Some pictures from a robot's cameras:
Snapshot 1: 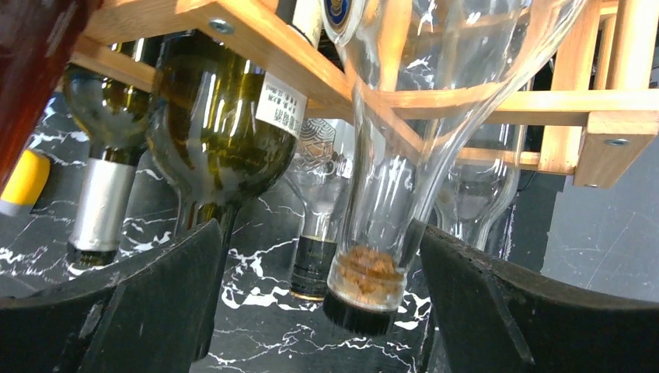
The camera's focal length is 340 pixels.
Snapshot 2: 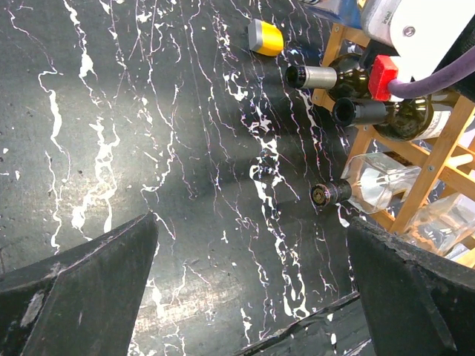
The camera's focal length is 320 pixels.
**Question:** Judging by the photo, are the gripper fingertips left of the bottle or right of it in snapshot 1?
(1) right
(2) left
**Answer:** 1

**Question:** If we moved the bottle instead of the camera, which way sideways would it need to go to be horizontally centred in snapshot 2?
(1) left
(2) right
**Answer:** 1

